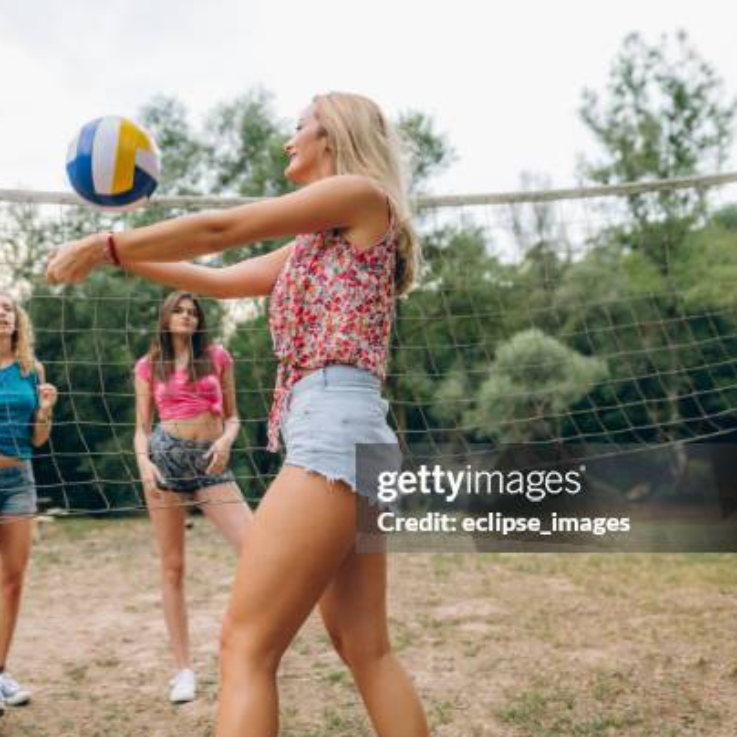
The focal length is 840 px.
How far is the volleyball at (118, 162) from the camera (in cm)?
230.9
